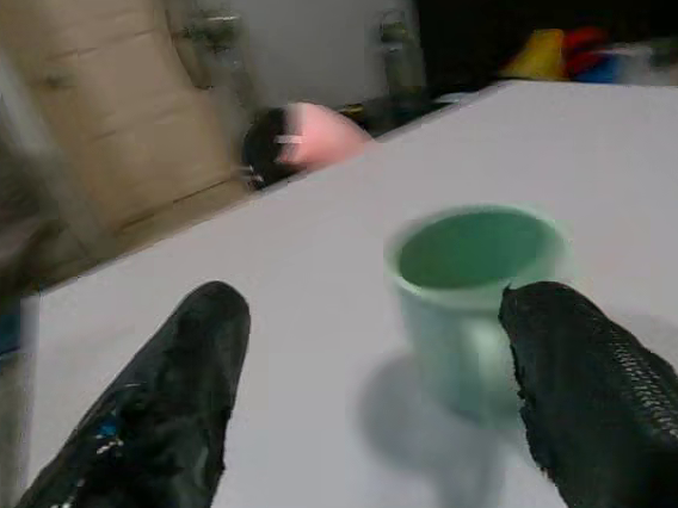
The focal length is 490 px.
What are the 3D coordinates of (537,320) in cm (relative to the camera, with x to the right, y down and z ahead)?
(3.6, 1.2, 8.6)

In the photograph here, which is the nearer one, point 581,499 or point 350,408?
point 581,499

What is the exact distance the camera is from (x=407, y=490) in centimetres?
21.0

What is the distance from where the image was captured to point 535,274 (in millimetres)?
207

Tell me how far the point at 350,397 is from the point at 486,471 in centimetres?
8.1

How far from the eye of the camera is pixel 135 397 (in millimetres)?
64

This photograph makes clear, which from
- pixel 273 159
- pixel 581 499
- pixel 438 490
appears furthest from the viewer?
pixel 273 159

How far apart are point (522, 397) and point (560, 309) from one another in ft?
0.059

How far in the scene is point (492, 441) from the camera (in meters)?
0.216

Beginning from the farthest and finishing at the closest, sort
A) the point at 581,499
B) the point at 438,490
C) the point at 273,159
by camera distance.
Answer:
the point at 273,159 > the point at 438,490 > the point at 581,499

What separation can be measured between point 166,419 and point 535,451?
0.061 meters

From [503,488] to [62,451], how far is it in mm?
186

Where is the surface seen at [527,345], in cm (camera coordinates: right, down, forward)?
(3.5, 1.7, 8.9)

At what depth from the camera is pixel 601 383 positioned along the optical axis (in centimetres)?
6.6

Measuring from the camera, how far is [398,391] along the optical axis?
0.841ft

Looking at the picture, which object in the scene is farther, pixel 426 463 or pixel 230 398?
pixel 426 463

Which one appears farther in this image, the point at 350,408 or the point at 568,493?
the point at 350,408

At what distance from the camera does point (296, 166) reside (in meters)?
0.817

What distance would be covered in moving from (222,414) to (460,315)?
0.134 metres

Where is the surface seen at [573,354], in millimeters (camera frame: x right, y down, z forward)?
(36, 15, 73)

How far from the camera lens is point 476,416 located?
0.230 metres

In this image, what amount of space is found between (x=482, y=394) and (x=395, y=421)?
47 millimetres

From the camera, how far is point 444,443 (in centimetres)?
22.3
